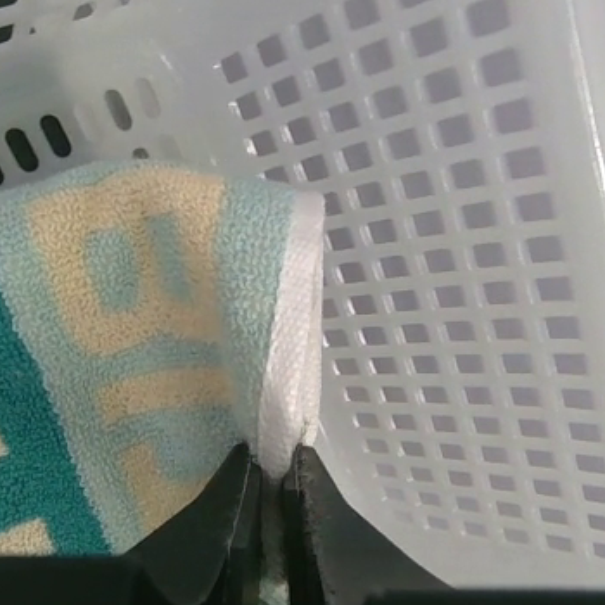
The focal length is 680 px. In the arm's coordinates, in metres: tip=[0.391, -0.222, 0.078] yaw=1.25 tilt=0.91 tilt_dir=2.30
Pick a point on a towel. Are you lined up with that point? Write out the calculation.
Towel: at (26, 370)
Where the gripper would land if lowered straight down: (206, 436)
Error right in the picture ~ -0.044 m
Error up in the picture ~ 0.019 m
Picture right, in the arm's axes = (cos(yaw), sin(yaw)) = (cos(1.25), sin(1.25)) = (0.315, 0.949)
Picture up, in the arm's axes = (-sin(yaw), cos(yaw)) = (-0.949, 0.315)
Move = error right * picture right + error up * picture up = -0.044 * (0.315, 0.949) + 0.019 * (-0.949, 0.315) = (-0.032, -0.036) m
New position = tip + move = (0.391, -0.222) + (-0.032, -0.036) = (0.359, -0.258) m
Length of the move = sqrt((-0.032)**2 + (-0.036)**2) = 0.048 m
Lined up (within 0.02 m)? 0.048 >= 0.02, so no
